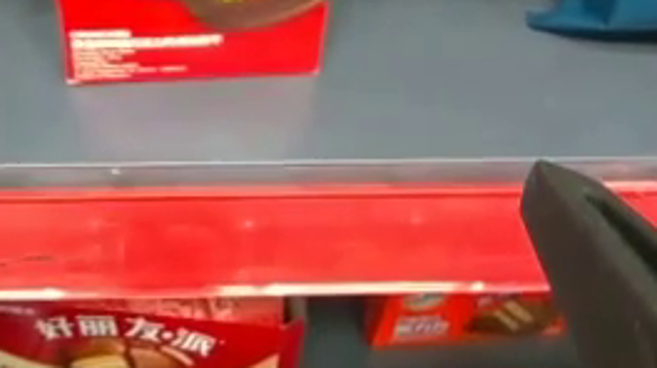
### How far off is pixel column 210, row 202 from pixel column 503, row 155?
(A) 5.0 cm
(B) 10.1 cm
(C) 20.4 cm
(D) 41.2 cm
B

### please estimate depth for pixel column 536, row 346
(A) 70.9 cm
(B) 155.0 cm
A

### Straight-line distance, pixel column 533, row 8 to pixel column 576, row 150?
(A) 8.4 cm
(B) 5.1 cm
A

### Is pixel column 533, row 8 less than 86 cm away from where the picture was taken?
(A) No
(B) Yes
B

